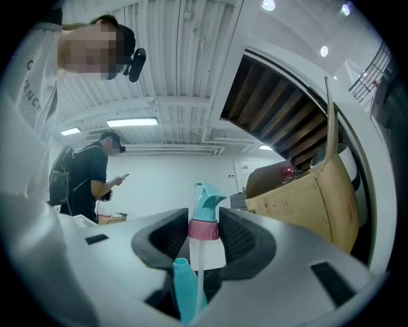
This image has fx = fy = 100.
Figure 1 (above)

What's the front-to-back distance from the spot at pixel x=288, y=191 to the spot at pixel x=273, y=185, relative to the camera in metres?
Approximately 0.37 m
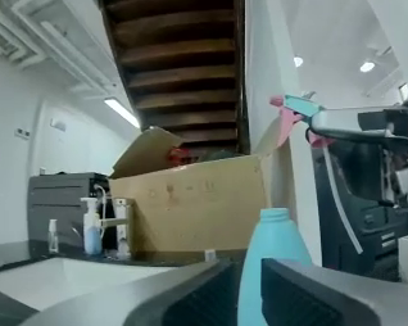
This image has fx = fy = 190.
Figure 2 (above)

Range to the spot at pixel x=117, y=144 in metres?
Approximately 3.91 m
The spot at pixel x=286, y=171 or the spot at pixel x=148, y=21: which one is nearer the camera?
The spot at pixel x=286, y=171
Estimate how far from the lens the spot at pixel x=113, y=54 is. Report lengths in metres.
Approximately 1.72 m
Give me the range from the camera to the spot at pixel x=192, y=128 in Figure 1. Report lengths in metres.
Approximately 2.39 m
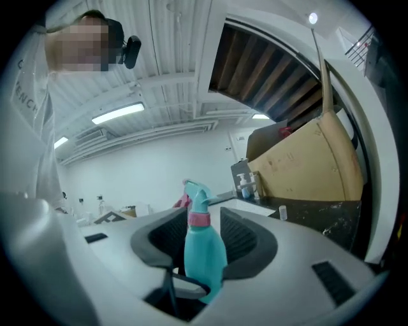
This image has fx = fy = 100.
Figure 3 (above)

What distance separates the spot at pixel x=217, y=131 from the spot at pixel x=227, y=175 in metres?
Approximately 1.41 m
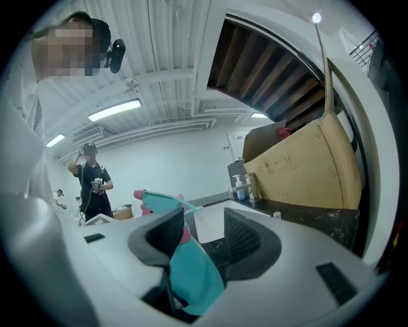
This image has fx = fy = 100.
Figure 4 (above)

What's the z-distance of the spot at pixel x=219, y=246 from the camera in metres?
Approximately 0.22 m
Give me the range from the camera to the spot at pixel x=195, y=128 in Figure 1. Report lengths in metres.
Approximately 2.40 m
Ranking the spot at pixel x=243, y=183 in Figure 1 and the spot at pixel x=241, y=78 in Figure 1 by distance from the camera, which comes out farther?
The spot at pixel x=243, y=183 in Figure 1
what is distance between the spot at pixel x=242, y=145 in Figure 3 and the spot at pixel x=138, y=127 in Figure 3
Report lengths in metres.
Approximately 3.17 m
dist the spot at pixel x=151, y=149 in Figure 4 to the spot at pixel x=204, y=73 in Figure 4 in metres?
Approximately 2.22 m
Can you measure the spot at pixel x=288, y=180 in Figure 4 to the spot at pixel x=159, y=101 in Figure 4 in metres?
Approximately 2.40 m
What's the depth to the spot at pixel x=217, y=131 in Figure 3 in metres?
Approximately 2.90 m
